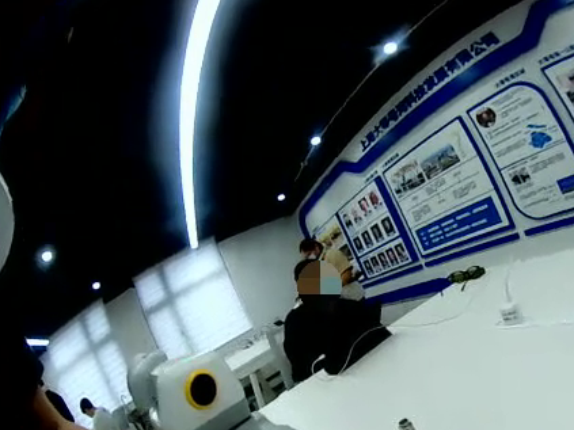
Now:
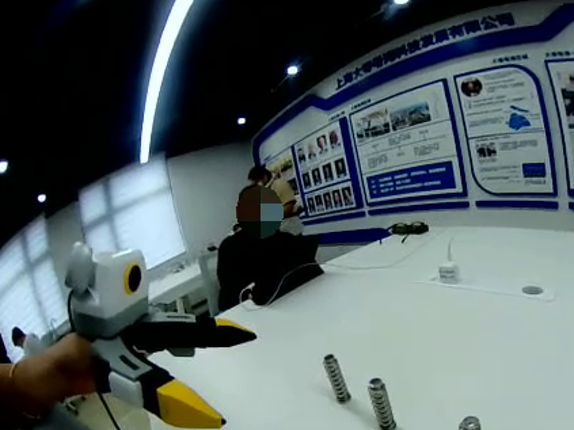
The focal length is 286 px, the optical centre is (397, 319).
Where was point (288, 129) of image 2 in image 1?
[328, 198]
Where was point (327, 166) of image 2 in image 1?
[375, 226]
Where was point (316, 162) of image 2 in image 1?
[363, 224]
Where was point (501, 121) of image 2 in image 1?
[524, 143]
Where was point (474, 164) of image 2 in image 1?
[512, 194]
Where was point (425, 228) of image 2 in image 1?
[481, 271]
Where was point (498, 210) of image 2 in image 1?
[547, 234]
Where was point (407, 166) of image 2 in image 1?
[451, 211]
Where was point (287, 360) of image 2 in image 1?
[365, 426]
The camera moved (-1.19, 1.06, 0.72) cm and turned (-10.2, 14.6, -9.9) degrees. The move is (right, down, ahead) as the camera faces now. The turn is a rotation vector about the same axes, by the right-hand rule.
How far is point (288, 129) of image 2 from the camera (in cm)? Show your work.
Same point in image 1: (328, 198)
Lens distortion: too large to triangulate
Depth: about 307.0 cm
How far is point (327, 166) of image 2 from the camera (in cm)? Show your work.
Same point in image 1: (375, 226)
Lens distortion: too large to triangulate
Depth: about 299.2 cm
